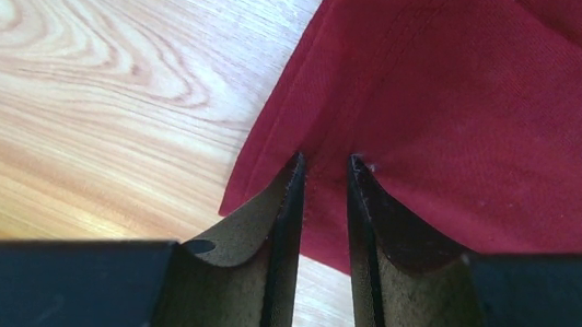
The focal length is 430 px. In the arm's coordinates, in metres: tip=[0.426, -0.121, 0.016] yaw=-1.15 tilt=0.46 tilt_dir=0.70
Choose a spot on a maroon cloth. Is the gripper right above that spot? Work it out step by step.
Maroon cloth: at (481, 53)
Going straight down, the gripper lands at: (325, 166)
Offset right in the picture ~ 0.046 m
Offset up in the picture ~ 0.045 m
Picture right, in the arm's axes = (cos(yaw), sin(yaw)) = (cos(-1.15), sin(-1.15)) = (0.408, -0.913)
Picture up, in the arm's axes = (-sin(yaw), cos(yaw)) = (0.913, 0.408)
Move = offset right * picture right + offset up * picture up = 0.046 * (0.408, -0.913) + 0.045 * (0.913, 0.408) = (0.060, -0.024) m
Target = tip + move = (0.426, -0.121) + (0.060, -0.024) = (0.486, -0.145) m
Length of the move = sqrt(0.060**2 + (-0.024)**2) = 0.065 m
Lined up (within 0.02 m)? 0.065 >= 0.02, so no
